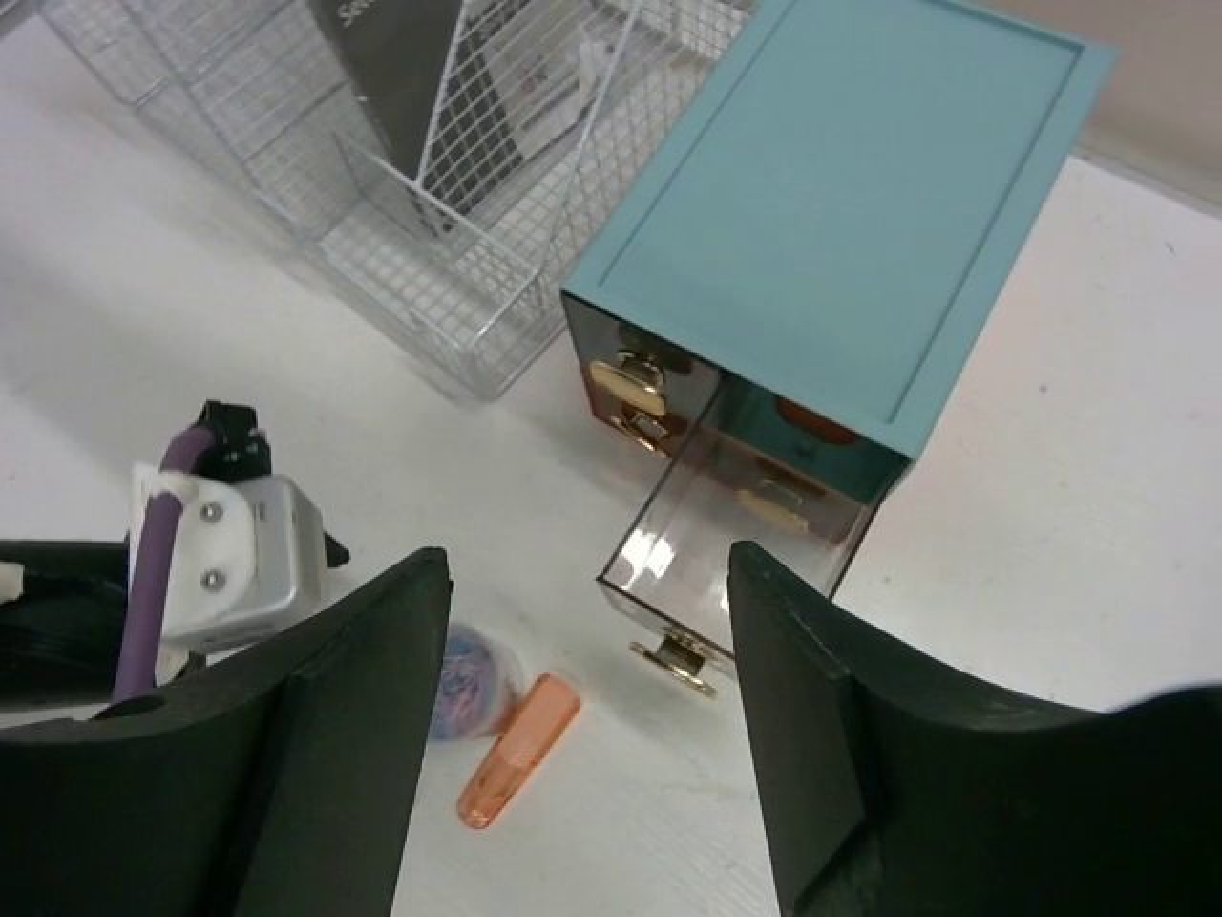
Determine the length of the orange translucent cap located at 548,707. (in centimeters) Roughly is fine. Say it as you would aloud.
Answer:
Nine centimetres.
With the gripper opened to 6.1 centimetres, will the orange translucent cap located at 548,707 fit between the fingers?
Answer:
Yes.
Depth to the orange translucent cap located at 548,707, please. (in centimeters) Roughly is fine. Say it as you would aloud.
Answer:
Thirty-nine centimetres.
